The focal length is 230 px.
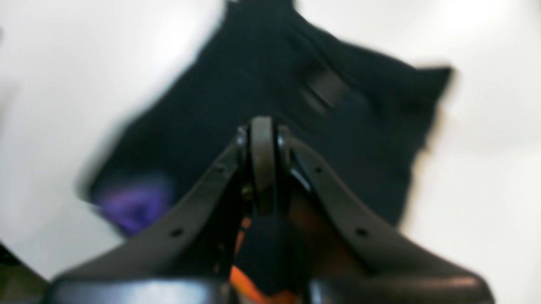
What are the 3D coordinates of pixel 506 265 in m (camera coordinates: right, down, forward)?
(0.188, 0.090, 0.181)

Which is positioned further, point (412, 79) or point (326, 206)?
point (412, 79)

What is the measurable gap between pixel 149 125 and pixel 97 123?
0.167 feet

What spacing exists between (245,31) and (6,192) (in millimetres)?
265

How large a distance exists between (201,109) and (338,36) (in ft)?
0.529

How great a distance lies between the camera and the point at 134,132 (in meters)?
0.212

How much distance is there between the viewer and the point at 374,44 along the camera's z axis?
0.791ft

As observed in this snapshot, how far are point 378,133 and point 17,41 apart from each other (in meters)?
0.390

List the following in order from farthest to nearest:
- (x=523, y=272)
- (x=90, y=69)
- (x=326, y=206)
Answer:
(x=90, y=69)
(x=523, y=272)
(x=326, y=206)

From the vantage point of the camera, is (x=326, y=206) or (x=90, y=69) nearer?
(x=326, y=206)

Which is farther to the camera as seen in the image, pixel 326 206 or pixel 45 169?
pixel 45 169

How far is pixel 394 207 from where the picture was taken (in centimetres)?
19.4

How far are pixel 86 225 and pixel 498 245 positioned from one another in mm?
338

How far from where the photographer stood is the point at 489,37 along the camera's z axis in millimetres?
244

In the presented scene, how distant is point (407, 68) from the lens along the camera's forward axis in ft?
0.760

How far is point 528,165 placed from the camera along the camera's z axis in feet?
0.667

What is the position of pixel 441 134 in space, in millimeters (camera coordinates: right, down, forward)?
(156, -17, 213)

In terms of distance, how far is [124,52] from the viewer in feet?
0.783

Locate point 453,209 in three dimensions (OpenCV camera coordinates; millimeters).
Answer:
(153, 48, 193)

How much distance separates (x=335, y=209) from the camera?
6.3cm

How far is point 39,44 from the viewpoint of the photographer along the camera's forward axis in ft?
0.798

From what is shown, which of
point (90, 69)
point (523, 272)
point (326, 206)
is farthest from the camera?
point (90, 69)

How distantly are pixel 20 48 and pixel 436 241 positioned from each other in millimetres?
446
